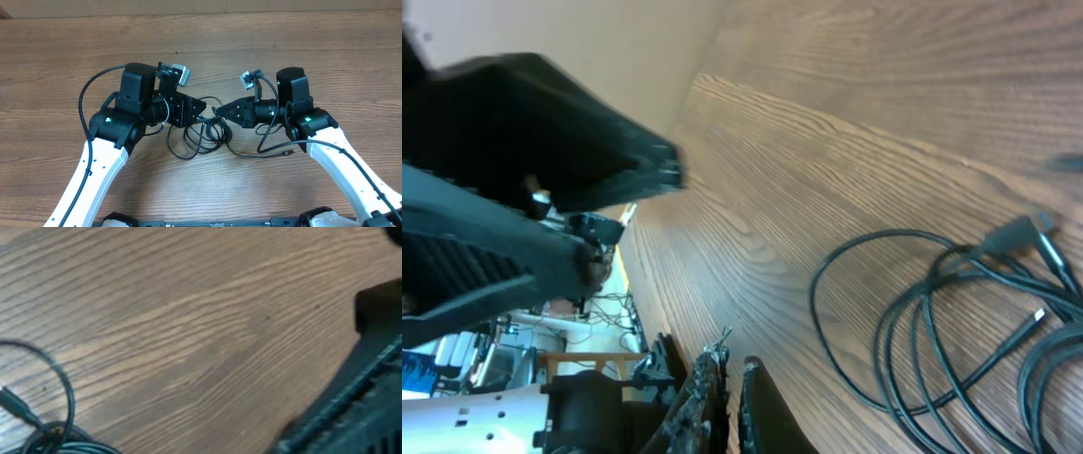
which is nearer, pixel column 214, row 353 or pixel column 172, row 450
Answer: Pixel column 172, row 450
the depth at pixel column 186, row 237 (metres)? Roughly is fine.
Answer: 0.46 metres
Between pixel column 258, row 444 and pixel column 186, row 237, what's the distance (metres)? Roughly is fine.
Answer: 0.22 metres
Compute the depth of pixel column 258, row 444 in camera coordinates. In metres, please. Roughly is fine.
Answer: 0.42 metres
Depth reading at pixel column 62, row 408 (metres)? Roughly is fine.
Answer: 0.33 metres
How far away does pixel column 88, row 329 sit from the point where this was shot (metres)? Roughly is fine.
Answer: 0.36 metres
